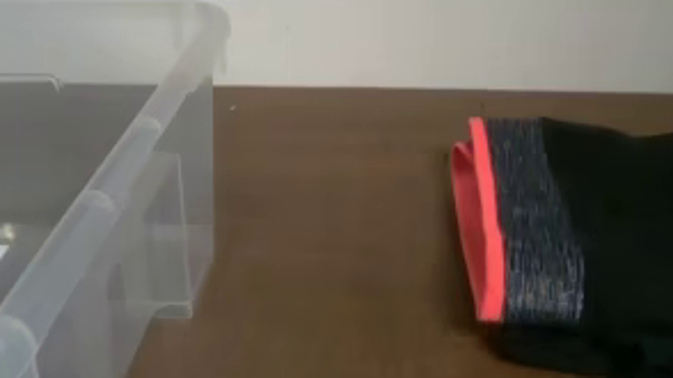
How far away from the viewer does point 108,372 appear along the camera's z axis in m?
0.263

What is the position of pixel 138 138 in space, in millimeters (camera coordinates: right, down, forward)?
(-68, -17, 255)

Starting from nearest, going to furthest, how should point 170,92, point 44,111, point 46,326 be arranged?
point 46,326
point 170,92
point 44,111

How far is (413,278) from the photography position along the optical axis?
0.410 meters

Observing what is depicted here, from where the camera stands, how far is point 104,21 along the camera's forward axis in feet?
1.222

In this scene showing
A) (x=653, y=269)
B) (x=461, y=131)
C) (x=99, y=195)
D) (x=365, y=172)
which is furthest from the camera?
(x=461, y=131)

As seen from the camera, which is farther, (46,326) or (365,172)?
(365,172)

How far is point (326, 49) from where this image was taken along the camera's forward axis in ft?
2.019

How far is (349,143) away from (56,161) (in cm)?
21.1

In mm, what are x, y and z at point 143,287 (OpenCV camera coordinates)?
(-89, 45, 342)

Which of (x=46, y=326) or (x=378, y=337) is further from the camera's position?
(x=378, y=337)

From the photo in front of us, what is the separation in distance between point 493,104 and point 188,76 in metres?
0.350

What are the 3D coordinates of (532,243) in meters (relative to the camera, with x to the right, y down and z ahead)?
(0.095, 0.027, 0.364)

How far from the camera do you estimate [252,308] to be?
0.389 meters

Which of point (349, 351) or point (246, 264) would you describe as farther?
point (246, 264)

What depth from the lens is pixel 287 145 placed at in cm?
54.3

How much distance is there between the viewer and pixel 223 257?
16.81 inches

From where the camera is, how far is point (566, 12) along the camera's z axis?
1.922 ft

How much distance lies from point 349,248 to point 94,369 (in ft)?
0.677

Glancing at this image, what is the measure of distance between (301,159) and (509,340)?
0.743 ft

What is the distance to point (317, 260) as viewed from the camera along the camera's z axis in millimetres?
425

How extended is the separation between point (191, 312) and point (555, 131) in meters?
0.254
